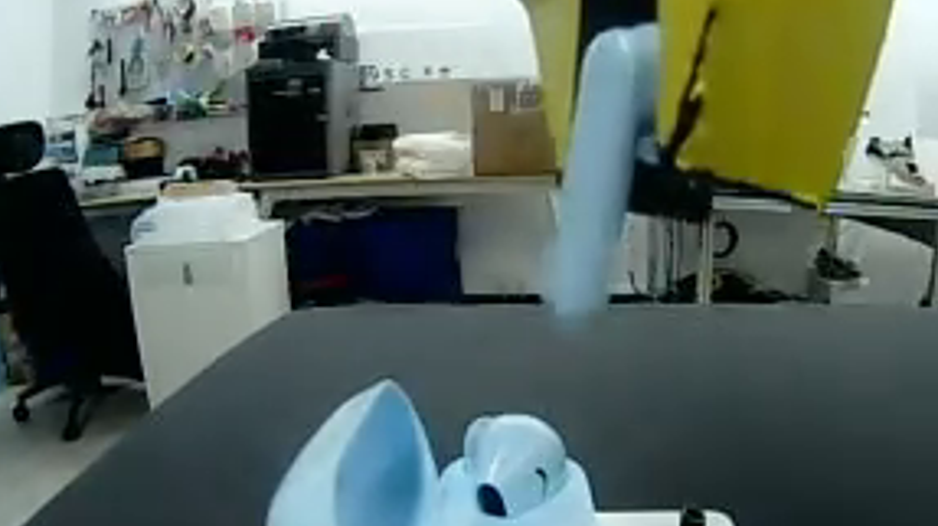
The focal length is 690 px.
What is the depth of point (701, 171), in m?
0.058
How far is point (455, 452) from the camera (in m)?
0.361
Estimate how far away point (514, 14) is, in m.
2.831
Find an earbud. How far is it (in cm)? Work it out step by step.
Position in the image: (518, 459)
Edges: (469, 465), (567, 465)
Size in the image = 567 - 469 = 98 px
Real size: about 1.5 cm
Depth = focal length * real size / size in the image = 690 * 1.5 / 98 = 10.6 cm
